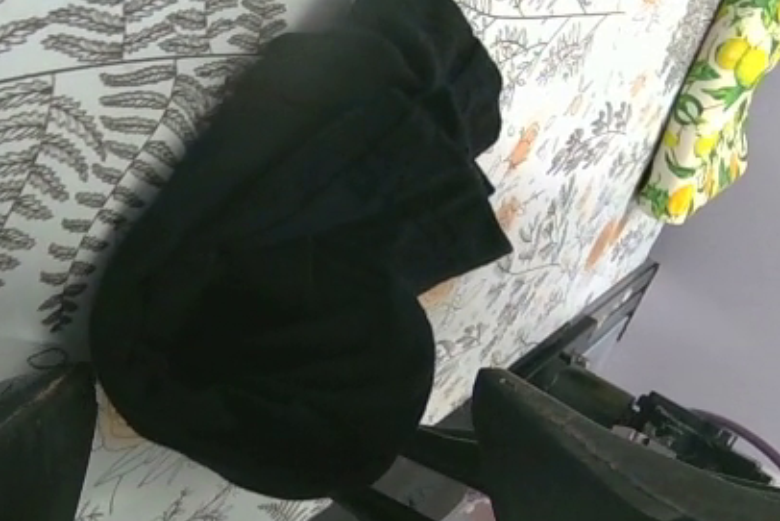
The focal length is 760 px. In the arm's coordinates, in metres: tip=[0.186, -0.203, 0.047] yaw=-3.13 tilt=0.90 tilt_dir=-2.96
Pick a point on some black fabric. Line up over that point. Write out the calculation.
Black fabric: at (262, 347)
Spot straight below the gripper: (168, 311)
Gap right in the image ≈ -0.002 m
Gap up in the image ≈ 0.009 m (as if seen from straight overhead; perspective puts the point's pixel below the landing spot)
Image right, in the arm's axes = (cos(yaw), sin(yaw)) = (cos(-3.13), sin(-3.13)) = (-1.000, -0.012)
Image up, in the arm's axes = (-sin(yaw), cos(yaw)) = (0.012, -1.000)
Move = gap right * image right + gap up * image up = -0.002 * (-1.000, -0.012) + 0.009 * (0.012, -1.000) = (0.002, -0.009) m
Goal = tip + move = (0.186, -0.203) + (0.002, -0.009) = (0.188, -0.212) m
Length of the move = sqrt(0.002^2 + (-0.009)^2) = 0.009 m
Lined up to begin with (within 0.02 m)? 0.009 < 0.02, so yes
